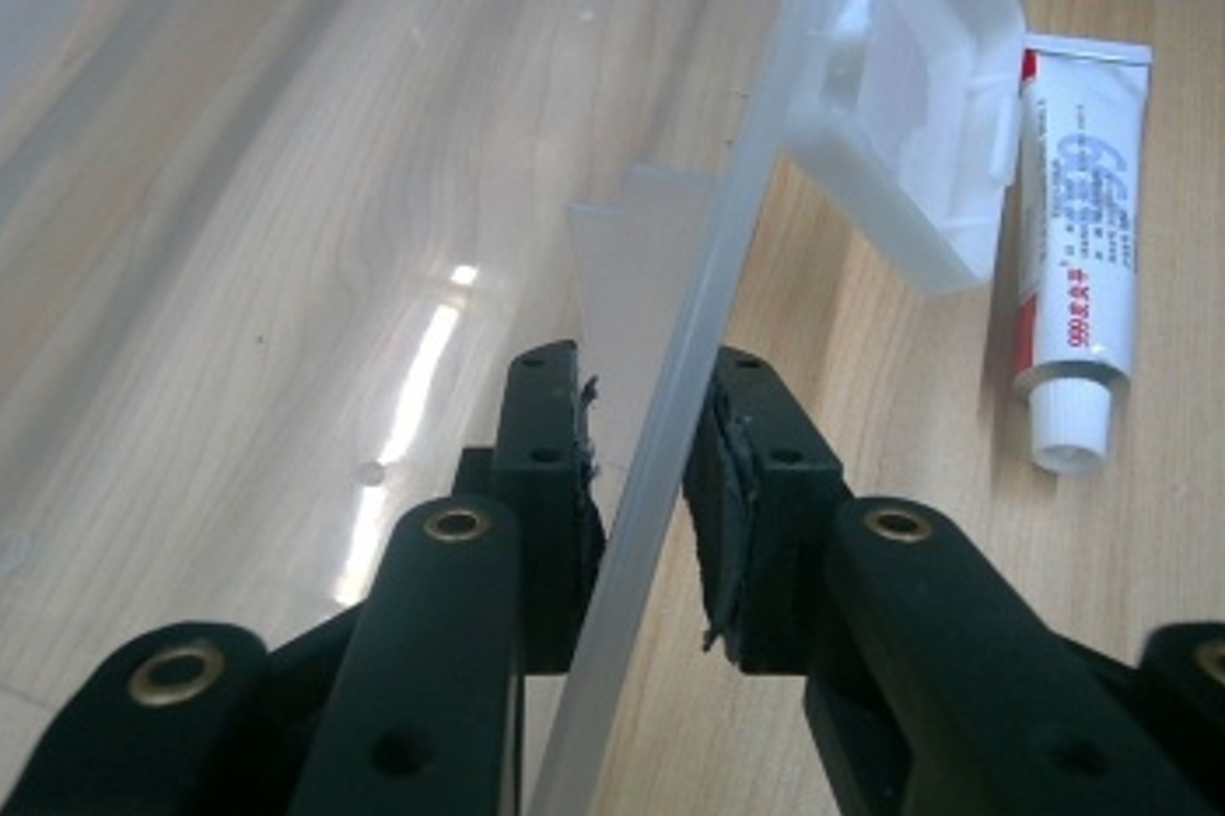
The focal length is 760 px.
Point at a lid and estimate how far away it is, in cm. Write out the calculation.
Location: (1069, 400)
Edge pixels: (1071, 379), (1071, 471)
Span in the image = 471 - 379 = 92 px
Physical span: about 1.9 cm
Depth = focal length * physical span / span in the image = 760 * 1.9 / 92 = 15.7 cm
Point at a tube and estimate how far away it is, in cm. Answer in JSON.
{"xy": [1083, 75], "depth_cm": 20.1}
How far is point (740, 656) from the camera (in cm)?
8.5
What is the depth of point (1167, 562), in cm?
16.0
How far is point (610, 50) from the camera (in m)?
0.233
